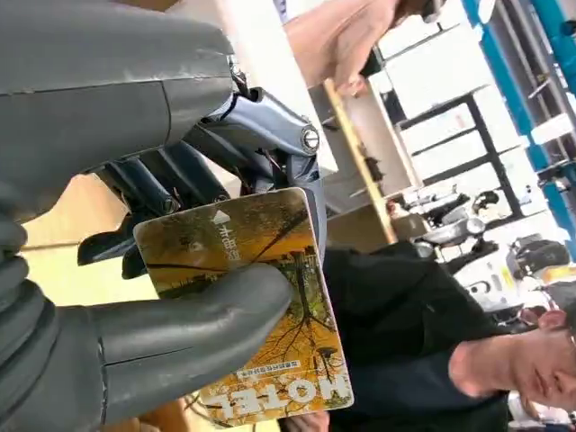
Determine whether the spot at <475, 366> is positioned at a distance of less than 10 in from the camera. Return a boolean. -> False
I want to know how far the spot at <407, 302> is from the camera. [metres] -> 0.771 m
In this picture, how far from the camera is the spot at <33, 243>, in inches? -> 13.9 in
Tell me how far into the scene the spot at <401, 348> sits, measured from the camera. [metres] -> 0.751 m
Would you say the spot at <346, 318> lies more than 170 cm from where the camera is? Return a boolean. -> False
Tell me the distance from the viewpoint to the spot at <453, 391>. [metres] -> 0.708 m
